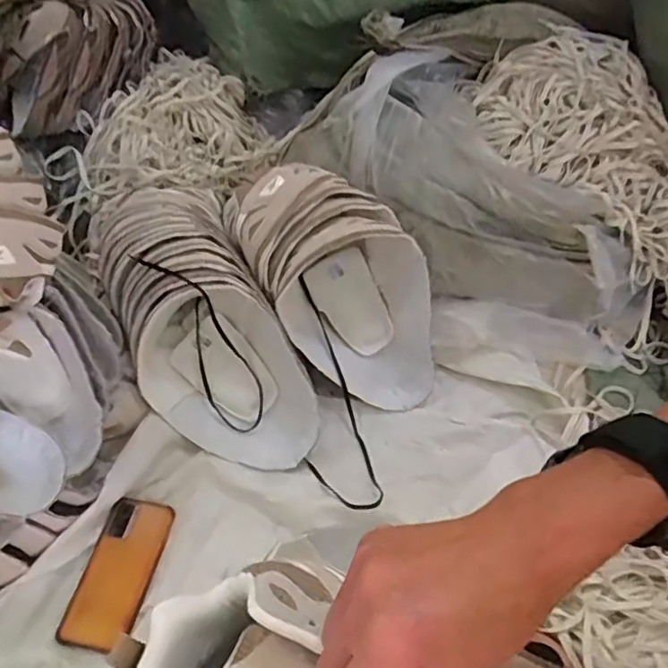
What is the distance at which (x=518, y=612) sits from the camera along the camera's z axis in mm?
237

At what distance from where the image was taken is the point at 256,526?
73.4cm

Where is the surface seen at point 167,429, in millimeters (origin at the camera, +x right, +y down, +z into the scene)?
(-209, 120, 772)

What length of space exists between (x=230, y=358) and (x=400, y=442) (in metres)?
0.246

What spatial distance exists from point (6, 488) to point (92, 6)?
751 mm

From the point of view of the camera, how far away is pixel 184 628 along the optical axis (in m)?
0.332

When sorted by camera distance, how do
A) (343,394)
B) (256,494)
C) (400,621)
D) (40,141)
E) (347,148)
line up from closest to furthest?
(400,621) < (256,494) < (343,394) < (347,148) < (40,141)

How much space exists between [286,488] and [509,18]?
2.820 feet

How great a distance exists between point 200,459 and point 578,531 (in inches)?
23.22

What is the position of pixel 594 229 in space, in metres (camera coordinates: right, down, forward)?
(0.338, -0.135, 0.799)

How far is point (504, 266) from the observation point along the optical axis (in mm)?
828

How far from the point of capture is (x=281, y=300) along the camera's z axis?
791mm

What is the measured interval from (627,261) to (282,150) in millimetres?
564

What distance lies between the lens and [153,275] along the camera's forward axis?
767 mm

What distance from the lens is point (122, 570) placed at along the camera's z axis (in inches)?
27.77

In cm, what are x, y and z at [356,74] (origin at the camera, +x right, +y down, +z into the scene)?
(3.6, -40.6, 96.4)

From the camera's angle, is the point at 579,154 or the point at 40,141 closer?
the point at 579,154

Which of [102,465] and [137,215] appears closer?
[102,465]

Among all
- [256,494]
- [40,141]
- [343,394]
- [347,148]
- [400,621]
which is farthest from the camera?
[40,141]

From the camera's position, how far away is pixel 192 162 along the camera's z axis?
0.967m

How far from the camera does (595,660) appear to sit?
573 millimetres

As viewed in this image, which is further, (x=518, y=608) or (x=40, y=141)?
(x=40, y=141)

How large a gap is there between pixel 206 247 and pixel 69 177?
359 millimetres
